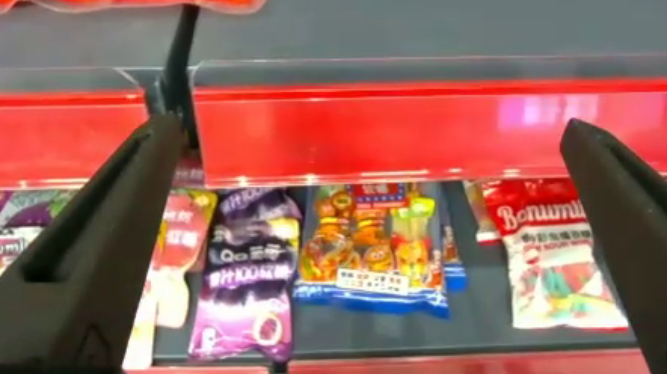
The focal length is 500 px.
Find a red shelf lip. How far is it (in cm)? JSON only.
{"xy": [574, 365], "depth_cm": 47.8}
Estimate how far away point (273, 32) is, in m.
0.181
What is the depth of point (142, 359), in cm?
47.1
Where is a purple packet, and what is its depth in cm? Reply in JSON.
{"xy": [242, 318], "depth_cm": 48.1}
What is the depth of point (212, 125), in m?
0.173
